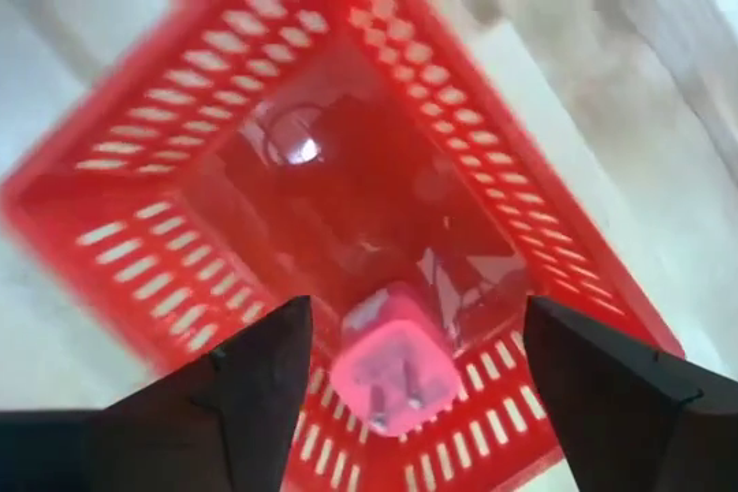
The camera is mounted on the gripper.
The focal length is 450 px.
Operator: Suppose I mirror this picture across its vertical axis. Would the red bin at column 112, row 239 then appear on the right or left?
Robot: Right
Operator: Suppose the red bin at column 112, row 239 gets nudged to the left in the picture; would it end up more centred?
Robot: No
